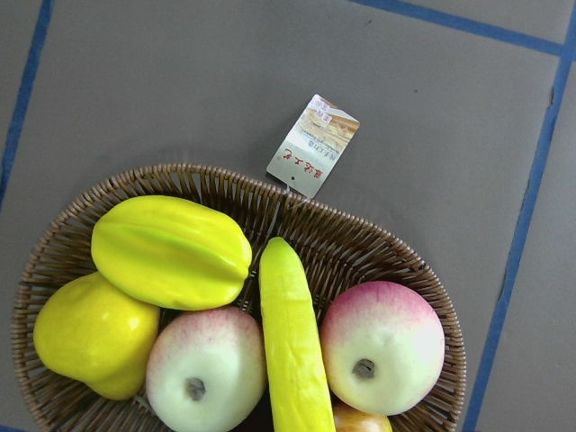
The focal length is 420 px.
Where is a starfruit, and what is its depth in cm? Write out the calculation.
Location: (176, 254)
Edges: (94, 228), (246, 276)
Apparent span = √((246 − 94)² + (276 − 228)²) = 159 px
Physical span ≈ 10.1 cm
Distance from the camera = focal length × physical span / apparent span = 420 × 10.1 / 159 = 26.7 cm
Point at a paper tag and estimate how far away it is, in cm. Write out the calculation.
Location: (309, 153)
Edges: (289, 131), (336, 161)
Apparent span = √((336 − 289)² + (161 − 131)²) = 56 px
Physical span ≈ 4.2 cm
Distance from the camera = focal length × physical span / apparent span = 420 × 4.2 / 56 = 31.5 cm
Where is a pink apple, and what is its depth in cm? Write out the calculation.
Location: (381, 330)
Edges: (373, 282), (394, 413)
Apparent span = √((394 − 373)² + (413 − 282)²) = 133 px
Physical span ≈ 7.8 cm
Distance from the camera = focal length × physical span / apparent span = 420 × 7.8 / 133 = 24.6 cm
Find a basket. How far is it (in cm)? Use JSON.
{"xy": [345, 251], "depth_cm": 30.8}
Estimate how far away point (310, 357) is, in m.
0.242
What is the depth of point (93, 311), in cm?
25.1
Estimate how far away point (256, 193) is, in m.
0.279
